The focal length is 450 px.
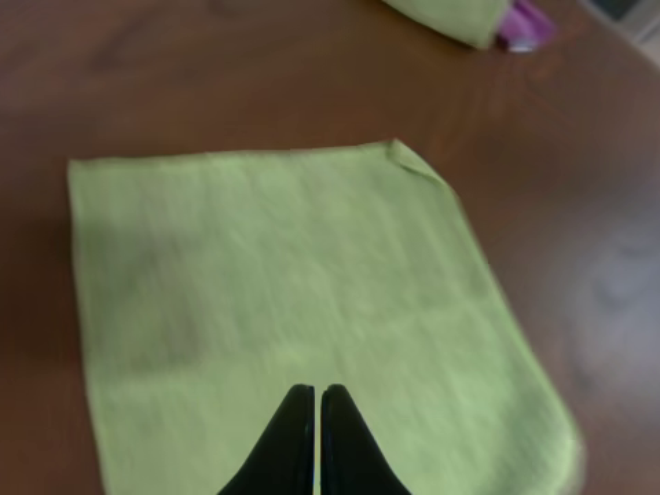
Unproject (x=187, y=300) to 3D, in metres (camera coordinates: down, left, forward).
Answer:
(0.035, 0.093, 0.289)

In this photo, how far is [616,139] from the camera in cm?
55.5

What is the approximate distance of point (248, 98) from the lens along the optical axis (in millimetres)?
390

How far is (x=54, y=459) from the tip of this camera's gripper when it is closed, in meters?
0.210

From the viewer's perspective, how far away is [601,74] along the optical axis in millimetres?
620

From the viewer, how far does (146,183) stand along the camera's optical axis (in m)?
0.319

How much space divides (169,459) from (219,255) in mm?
132

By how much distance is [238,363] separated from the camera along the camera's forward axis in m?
0.280

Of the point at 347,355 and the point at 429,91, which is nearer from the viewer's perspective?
the point at 347,355

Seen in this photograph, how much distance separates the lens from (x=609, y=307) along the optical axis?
41.6 cm

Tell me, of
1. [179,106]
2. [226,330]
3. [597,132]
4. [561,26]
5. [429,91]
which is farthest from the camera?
[561,26]

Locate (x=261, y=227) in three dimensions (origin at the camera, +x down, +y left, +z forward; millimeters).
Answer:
(-15, 51, 332)

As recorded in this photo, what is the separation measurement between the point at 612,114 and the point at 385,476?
66.1 centimetres

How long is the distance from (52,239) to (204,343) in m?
0.119

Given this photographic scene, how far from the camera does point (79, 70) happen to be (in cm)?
34.7

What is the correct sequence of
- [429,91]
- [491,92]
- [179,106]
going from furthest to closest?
[491,92]
[429,91]
[179,106]

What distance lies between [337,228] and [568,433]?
0.766 feet

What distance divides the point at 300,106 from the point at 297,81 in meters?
0.032

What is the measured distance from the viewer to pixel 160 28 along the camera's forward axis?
39.7cm

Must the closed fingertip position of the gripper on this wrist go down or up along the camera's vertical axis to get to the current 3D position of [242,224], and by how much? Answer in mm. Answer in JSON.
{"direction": "up", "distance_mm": 50}

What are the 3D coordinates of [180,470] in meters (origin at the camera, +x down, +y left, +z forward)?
(0.124, 0.083, 0.242)

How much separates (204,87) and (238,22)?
99 millimetres

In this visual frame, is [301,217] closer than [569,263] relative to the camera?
Yes

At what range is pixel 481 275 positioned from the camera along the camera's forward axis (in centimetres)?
38.2

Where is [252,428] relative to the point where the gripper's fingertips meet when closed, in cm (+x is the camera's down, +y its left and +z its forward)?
(7.4, 4.2, 17.0)

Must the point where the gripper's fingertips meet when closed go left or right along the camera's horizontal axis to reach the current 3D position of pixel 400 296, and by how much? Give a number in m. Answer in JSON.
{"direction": "right", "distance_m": 0.058}

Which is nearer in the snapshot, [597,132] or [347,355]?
[347,355]
